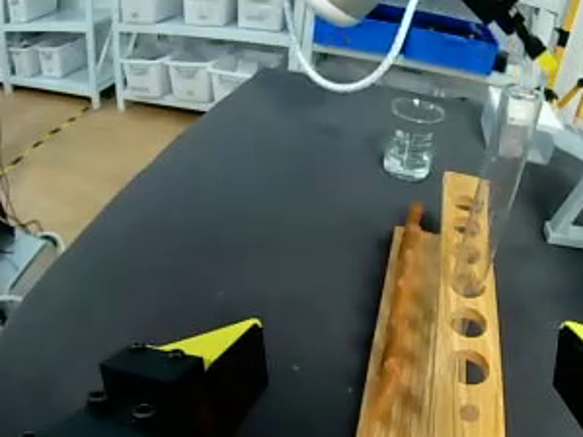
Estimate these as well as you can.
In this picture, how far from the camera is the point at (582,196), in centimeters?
34.5 centimeters
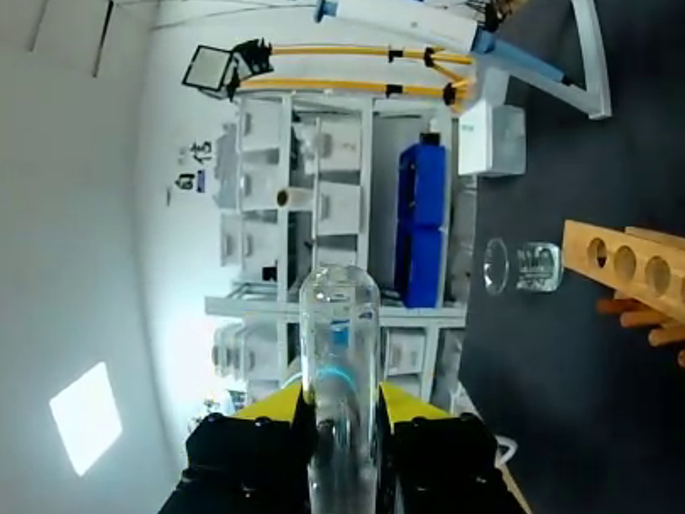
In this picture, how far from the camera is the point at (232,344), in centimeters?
201.8 centimeters
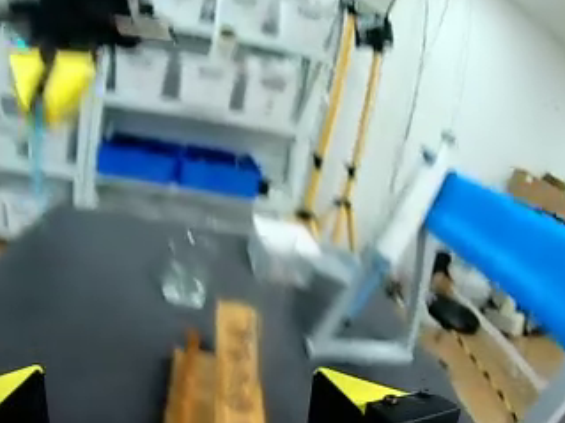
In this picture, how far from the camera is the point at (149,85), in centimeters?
173.6 centimeters
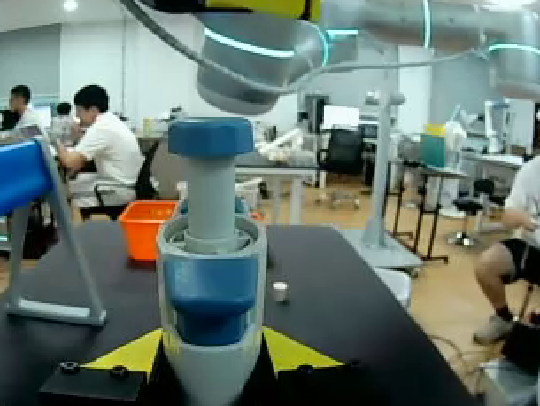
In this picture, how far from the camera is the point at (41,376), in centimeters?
35.5 centimeters
